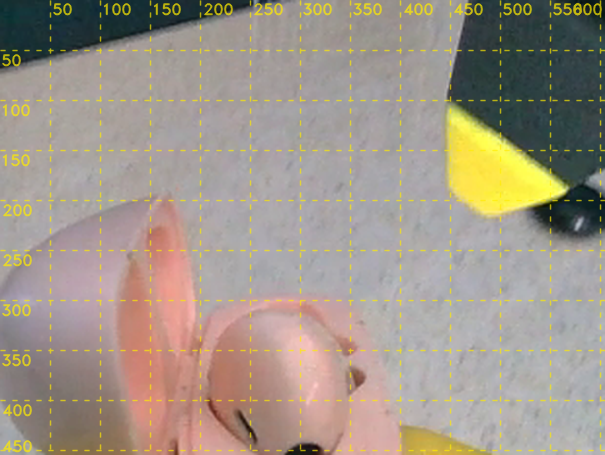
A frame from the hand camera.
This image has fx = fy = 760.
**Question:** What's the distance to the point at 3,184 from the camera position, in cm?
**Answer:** 47.6 cm

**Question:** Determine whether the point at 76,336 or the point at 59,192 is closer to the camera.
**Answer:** the point at 76,336

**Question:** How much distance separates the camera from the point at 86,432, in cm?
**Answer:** 6.2 cm

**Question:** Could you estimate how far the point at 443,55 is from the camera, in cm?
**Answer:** 67.9 cm

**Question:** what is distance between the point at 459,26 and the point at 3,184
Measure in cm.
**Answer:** 46.4 cm

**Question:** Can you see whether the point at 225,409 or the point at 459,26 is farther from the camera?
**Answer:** the point at 459,26

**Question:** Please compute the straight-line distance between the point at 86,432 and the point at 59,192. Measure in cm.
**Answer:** 43.6 cm

